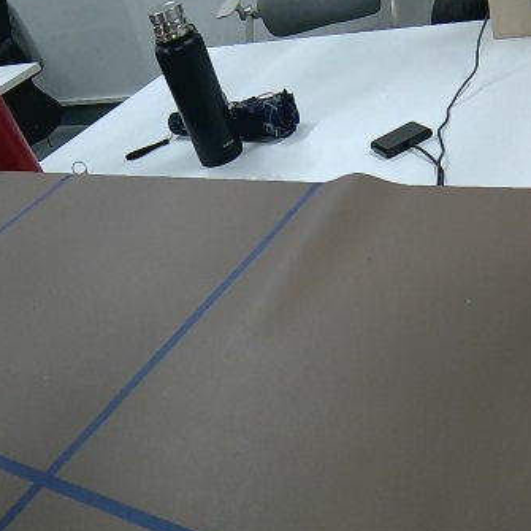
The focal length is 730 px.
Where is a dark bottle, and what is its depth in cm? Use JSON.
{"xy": [183, 56], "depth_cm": 100.9}
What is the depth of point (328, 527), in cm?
42.6
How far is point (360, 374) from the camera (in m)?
0.52
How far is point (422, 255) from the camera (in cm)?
60.1
